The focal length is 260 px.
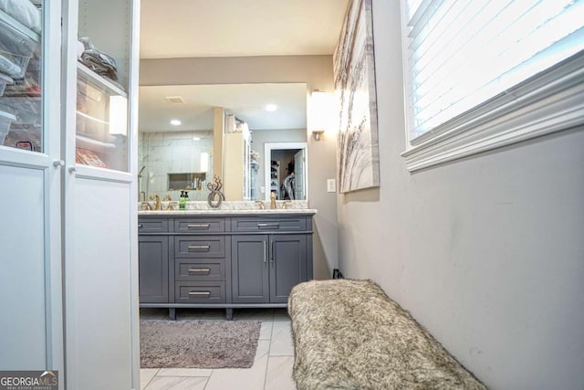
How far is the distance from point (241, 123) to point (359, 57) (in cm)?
153

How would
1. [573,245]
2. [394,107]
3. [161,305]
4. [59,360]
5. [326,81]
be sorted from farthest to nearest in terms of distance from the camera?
[326,81], [161,305], [394,107], [59,360], [573,245]

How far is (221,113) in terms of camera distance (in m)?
2.75

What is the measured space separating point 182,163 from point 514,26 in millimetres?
2738

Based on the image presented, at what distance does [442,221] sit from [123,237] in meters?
1.28

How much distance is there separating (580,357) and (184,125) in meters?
3.01

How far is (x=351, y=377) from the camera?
64 centimetres

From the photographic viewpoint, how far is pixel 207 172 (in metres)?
2.71

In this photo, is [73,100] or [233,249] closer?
[73,100]

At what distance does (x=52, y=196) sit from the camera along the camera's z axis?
83 cm

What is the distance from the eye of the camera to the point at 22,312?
0.76m

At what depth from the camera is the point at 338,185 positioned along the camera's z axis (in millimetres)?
2312

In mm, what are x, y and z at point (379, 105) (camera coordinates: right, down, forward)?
(440, -452, 1308)

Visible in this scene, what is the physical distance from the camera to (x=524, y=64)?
0.50 m

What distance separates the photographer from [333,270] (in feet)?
8.27

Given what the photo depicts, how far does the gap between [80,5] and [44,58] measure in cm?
50

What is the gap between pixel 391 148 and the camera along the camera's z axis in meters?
1.18

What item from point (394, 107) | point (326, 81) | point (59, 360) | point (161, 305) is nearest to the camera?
point (59, 360)

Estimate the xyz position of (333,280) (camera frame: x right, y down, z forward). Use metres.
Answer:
(0.23, 0.47, 1.43)

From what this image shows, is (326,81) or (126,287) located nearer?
(126,287)

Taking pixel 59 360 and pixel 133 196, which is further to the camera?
pixel 133 196

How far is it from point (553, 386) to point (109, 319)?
4.52 ft

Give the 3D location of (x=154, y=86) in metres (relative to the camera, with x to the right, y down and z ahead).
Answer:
(-1.39, -1.10, 2.62)
